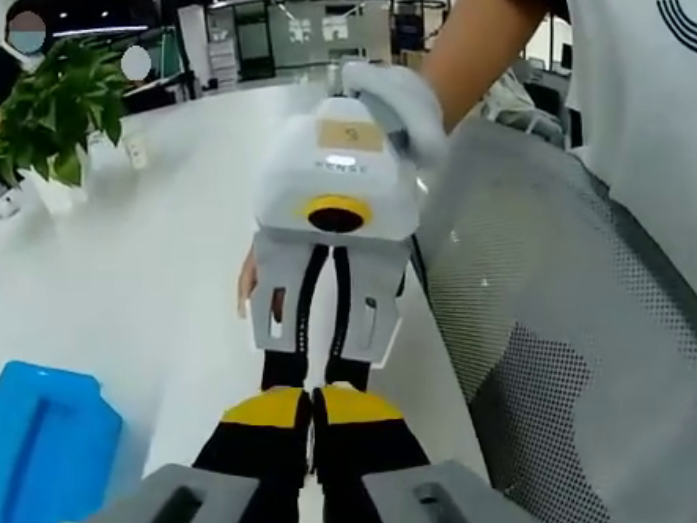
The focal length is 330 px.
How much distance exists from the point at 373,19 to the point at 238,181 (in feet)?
19.546

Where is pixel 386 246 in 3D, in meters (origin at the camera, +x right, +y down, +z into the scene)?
(0.020, -0.008, 0.172)

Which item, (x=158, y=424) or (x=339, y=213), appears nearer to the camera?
(x=339, y=213)

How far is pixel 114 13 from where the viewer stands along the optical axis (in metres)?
3.028

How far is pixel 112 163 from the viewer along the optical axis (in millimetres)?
718

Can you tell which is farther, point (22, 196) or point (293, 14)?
point (293, 14)

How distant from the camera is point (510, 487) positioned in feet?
0.571

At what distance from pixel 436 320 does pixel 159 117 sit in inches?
56.06

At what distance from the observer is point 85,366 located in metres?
0.230

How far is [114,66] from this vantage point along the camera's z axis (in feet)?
1.464

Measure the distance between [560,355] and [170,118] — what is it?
1.418m

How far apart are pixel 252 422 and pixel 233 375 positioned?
0.588ft

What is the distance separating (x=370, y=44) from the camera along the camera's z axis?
4995mm

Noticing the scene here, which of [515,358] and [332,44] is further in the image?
[332,44]

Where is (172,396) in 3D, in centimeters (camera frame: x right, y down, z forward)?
(-13.6, 11.0, 22.2)

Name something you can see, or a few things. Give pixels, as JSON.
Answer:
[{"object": "mesh chair", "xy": [554, 363]}]

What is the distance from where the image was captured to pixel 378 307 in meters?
0.170

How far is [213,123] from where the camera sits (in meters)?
0.946
